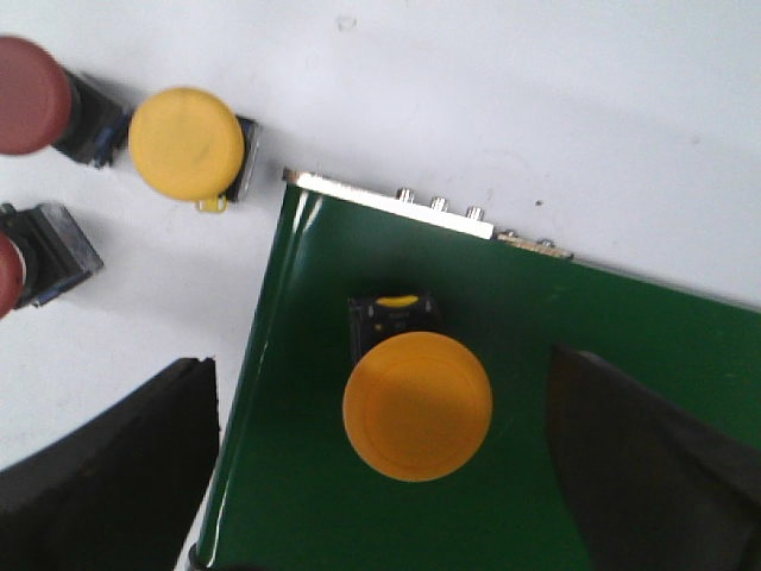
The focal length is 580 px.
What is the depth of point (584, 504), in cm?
10.3
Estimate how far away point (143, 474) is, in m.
0.083
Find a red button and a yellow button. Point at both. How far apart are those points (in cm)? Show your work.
Red button: pixel (36, 92), depth: about 20.2 cm
Yellow button: pixel (419, 391), depth: about 15.9 cm
Difference in the image plane: about 15.8 cm
Depth difference = 20.2 - 15.9 = 4.3 cm
Distance = sqrt(difference in the image plane^2 + depth difference^2) = sqrt(15.8^2 + 4.3^2) = 16.4 cm
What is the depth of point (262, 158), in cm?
27.4
